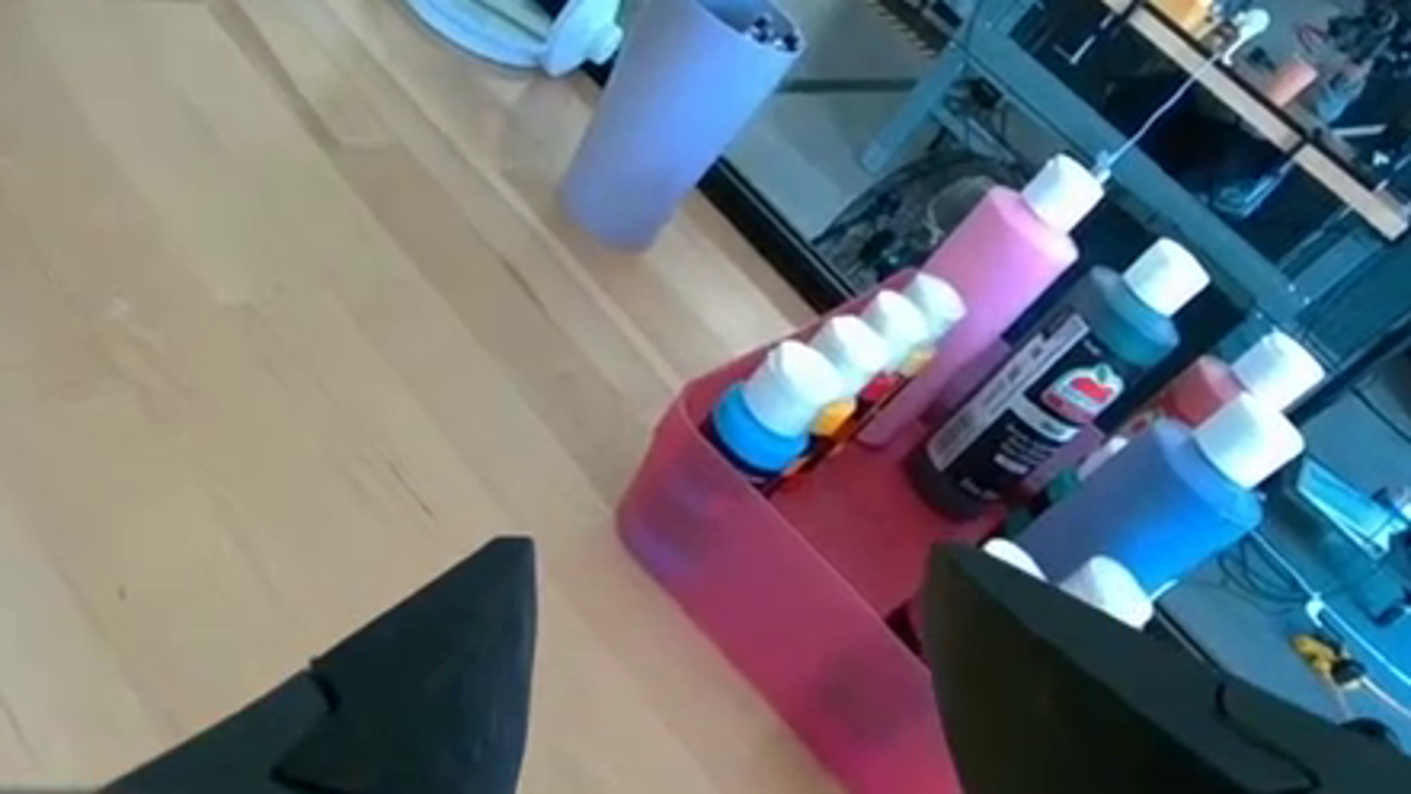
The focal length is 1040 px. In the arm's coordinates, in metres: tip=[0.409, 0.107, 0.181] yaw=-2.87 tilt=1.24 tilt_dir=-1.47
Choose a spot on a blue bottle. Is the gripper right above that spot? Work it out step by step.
Blue bottle: at (1166, 507)
Spot straight below the gripper: below the image
Gap right in the image ~ 0.239 m
Gap up in the image ~ 0.181 m
Image right, in the arm's axes = (cos(yaw), sin(yaw)) = (cos(-2.87), sin(-2.87)) = (-0.963, -0.268)
Image up, in the arm's axes = (-sin(yaw), cos(yaw)) = (0.268, -0.963)
Move = gap right * image right + gap up * image up = 0.239 * (-0.963, -0.268) + 0.181 * (0.268, -0.963) = (-0.182, -0.238) m
Target = tip + move = (0.409, 0.107) + (-0.182, -0.238) = (0.227, -0.131) m
Distance to move = sqrt((-0.182)**2 + (-0.238)**2) = 0.300 m
Lined up (within 0.02 m)? 0.300 >= 0.02, so no
